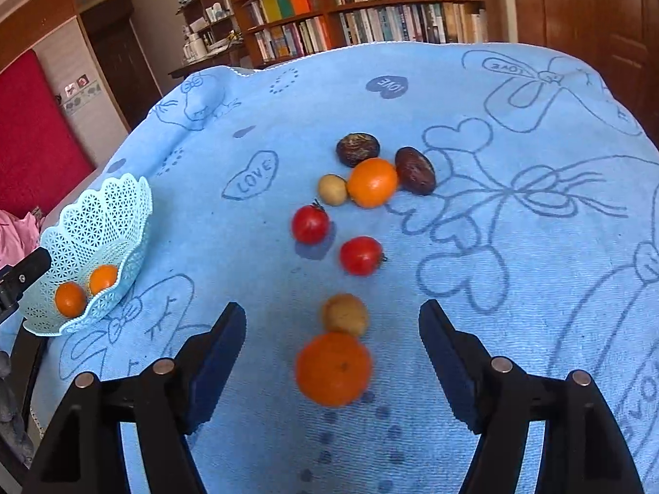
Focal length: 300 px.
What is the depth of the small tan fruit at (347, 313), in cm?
17.1
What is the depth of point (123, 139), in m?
2.89
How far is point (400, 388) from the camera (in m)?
0.14
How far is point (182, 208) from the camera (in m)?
0.31
